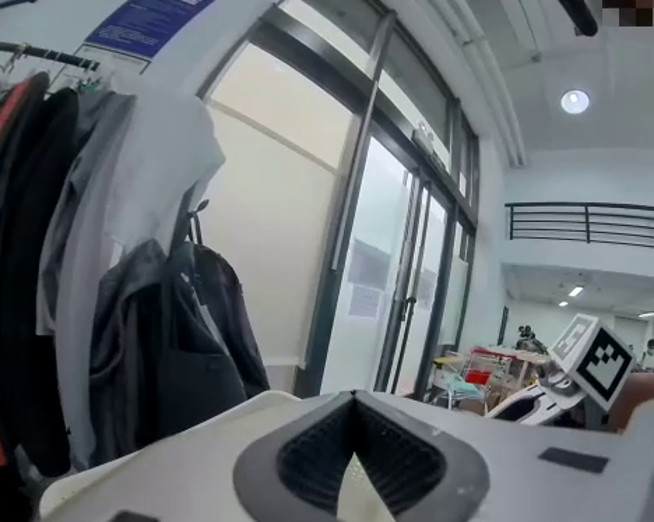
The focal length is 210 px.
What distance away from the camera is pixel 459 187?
2418 millimetres

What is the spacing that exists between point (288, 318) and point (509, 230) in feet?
14.71

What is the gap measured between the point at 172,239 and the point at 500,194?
4.57 meters

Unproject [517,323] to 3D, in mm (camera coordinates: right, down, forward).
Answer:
(4380, 1321, 3581)

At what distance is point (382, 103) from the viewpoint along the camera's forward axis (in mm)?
1445

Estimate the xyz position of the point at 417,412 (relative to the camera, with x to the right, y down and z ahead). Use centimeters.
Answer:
(3.8, 6.5, 7.1)

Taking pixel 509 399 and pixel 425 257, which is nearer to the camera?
pixel 509 399

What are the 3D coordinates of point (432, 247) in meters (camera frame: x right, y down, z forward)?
(1.108, -0.161, 2.071)

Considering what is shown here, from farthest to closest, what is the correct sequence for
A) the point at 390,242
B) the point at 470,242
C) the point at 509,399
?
the point at 470,242
the point at 390,242
the point at 509,399

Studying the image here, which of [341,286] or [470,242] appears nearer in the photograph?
[341,286]

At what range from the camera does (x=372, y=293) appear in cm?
153.7

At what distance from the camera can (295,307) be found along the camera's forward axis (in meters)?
1.17

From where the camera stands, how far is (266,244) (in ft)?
3.51

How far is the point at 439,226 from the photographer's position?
217.7 centimetres

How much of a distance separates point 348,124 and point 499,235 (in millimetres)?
3234

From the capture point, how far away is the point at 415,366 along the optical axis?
1970 mm

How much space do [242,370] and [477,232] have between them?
3629 mm

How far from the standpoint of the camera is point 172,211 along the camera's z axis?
0.46 m

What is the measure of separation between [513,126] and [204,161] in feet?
15.83

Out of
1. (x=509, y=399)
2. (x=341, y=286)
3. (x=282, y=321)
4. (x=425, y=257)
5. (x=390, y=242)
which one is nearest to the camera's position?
(x=509, y=399)

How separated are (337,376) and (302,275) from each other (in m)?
0.77

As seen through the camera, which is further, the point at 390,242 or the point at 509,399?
the point at 390,242

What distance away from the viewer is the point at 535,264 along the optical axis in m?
2.76
